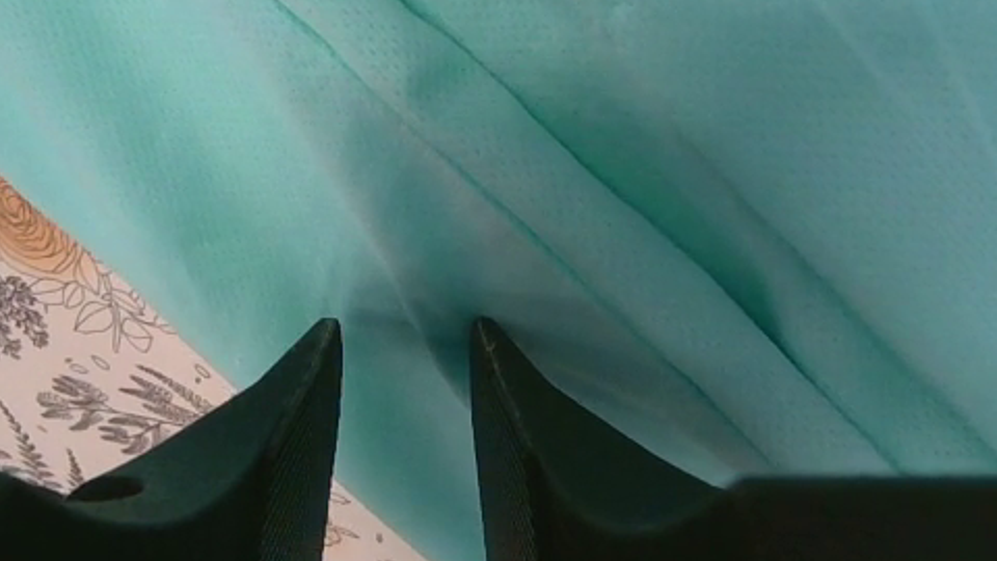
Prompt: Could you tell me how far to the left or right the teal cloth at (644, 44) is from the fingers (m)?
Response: 0.03 m to the right

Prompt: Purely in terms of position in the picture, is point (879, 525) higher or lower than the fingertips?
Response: lower

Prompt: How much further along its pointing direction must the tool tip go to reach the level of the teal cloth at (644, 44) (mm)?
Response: approx. 8 mm

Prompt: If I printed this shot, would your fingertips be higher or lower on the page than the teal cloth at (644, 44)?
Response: lower

